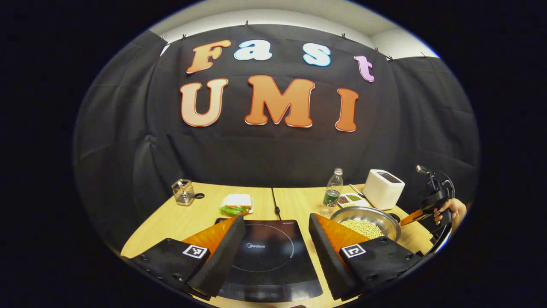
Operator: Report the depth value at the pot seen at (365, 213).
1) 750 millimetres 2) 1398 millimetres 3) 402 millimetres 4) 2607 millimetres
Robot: 3
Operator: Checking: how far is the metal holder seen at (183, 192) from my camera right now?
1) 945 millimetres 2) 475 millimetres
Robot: 2
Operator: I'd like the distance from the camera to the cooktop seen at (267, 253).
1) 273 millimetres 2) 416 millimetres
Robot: 1
